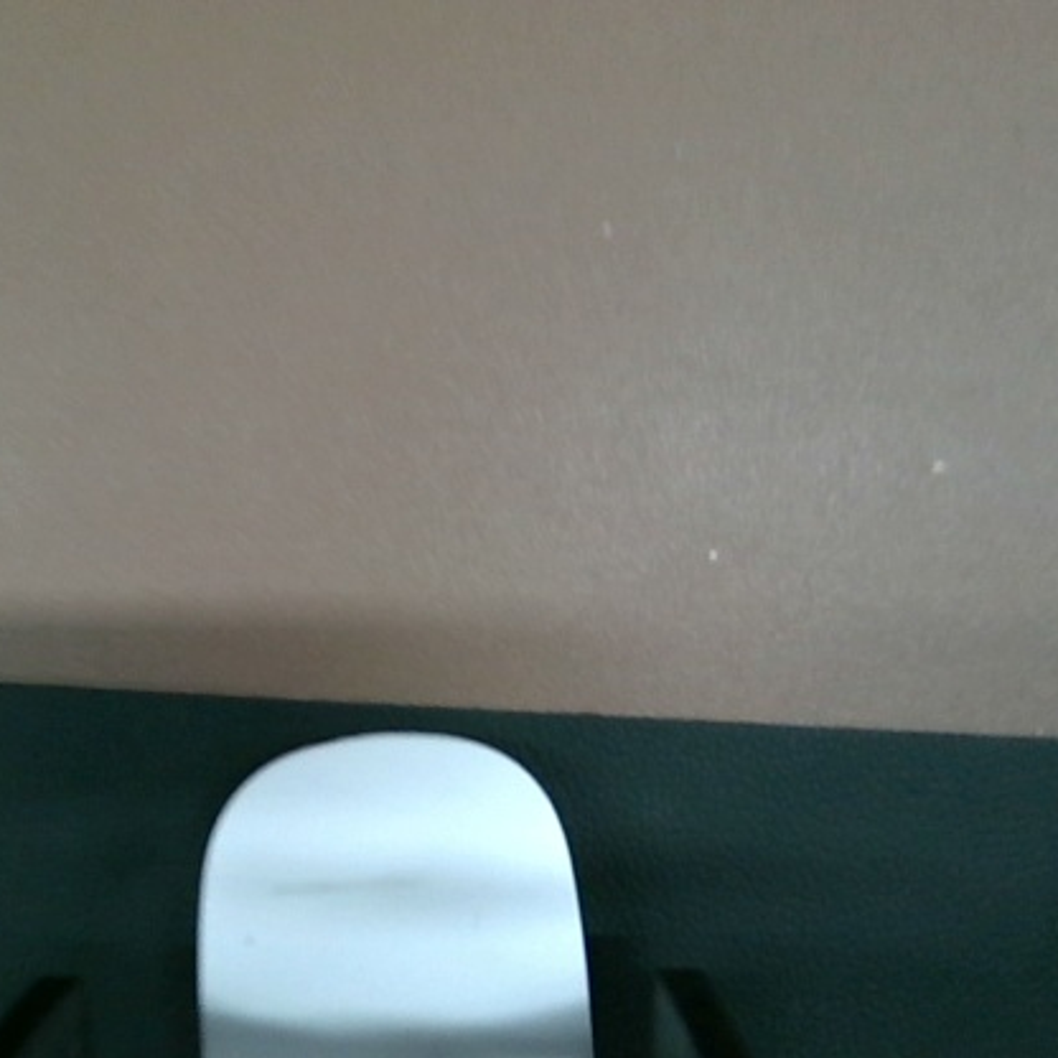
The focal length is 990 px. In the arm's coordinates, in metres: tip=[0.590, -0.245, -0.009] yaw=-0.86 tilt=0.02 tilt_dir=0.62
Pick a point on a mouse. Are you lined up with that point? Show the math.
Mouse: at (392, 980)
Spot straight below the gripper: (375, 994)
Offset right in the picture ≈ 0.004 m
Offset up in the picture ≈ 0.007 m
Picture right, in the arm's axes = (cos(yaw), sin(yaw)) = (cos(-0.86), sin(-0.86)) = (0.652, -0.758)
Picture up, in the arm's axes = (-sin(yaw), cos(yaw)) = (0.758, 0.652)
Move = offset right · picture right + offset up · picture up = 0.004 · (0.652, -0.758) + 0.007 · (0.758, 0.652) = (0.008, 0.002) m
New position = tip + move = (0.590, -0.245) + (0.008, 0.002) = (0.598, -0.243) m
Length of the move = √(0.008² + 0.002²) = 0.008 m
Lined up (within 0.02 m)? 0.008 < 0.02, so yes
